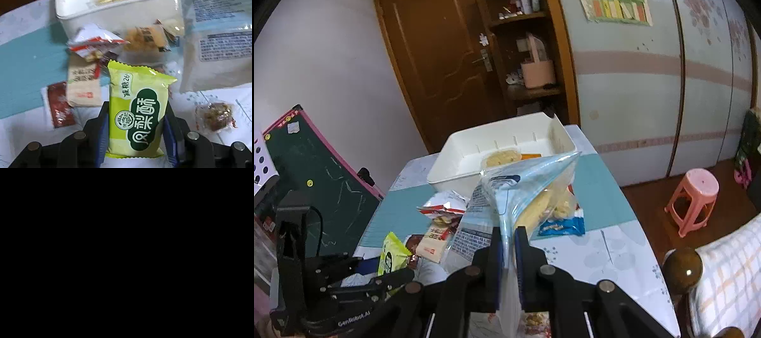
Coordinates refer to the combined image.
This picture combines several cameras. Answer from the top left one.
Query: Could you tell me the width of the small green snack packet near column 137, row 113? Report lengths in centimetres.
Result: Approximately 3.7 centimetres.
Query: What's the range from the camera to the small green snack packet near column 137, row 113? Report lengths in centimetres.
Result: Approximately 10.1 centimetres.
